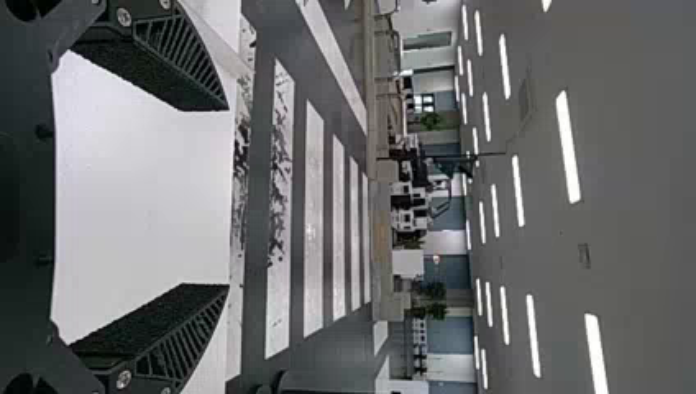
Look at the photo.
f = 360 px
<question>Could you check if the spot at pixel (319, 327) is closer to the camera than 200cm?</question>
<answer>No</answer>
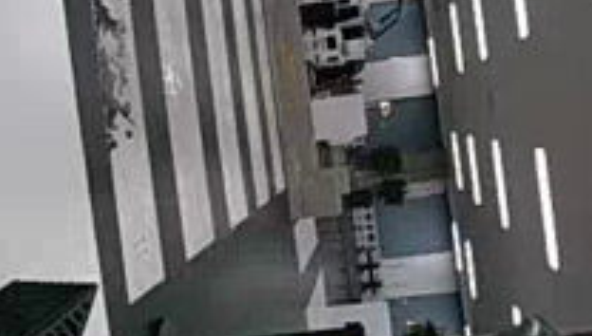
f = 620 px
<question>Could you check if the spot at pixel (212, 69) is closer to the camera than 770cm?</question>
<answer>Yes</answer>
